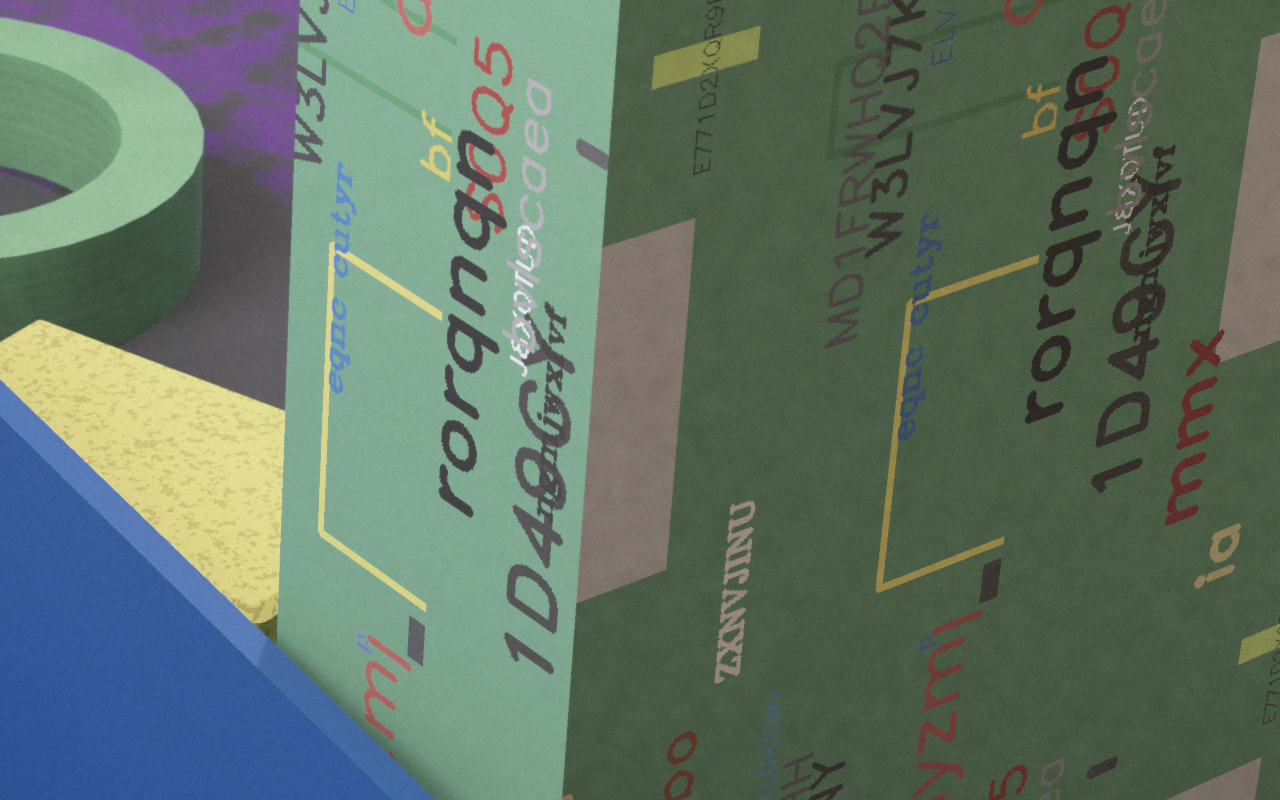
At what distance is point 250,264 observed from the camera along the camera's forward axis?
2.864 feet

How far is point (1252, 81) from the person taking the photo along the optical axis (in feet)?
2.016

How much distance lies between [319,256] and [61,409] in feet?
0.596

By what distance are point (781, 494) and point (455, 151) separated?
2.46 inches

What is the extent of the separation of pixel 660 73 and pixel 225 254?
13.60 inches

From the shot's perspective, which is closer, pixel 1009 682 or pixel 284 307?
pixel 1009 682

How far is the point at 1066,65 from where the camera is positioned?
0.588 meters

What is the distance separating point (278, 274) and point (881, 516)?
289 mm

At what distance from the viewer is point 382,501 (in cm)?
59.7

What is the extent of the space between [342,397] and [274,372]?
24.1 cm

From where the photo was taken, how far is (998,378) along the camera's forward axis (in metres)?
0.606

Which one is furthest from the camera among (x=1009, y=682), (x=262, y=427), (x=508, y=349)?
(x=262, y=427)

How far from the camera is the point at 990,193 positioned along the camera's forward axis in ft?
1.931

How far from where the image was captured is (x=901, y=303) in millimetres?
586

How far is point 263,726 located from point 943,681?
0.091 meters

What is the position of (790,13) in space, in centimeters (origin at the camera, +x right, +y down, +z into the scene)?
(1.8, -4.6, 55.0)

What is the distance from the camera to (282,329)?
851mm

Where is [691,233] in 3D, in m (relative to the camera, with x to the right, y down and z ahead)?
(0.006, -0.020, 0.555)

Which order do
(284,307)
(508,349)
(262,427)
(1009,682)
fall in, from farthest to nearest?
(284,307)
(262,427)
(1009,682)
(508,349)

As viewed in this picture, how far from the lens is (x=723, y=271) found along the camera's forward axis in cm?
56.2

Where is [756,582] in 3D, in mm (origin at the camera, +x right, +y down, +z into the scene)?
(15, 23, 591)

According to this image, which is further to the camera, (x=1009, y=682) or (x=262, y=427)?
(x=262, y=427)
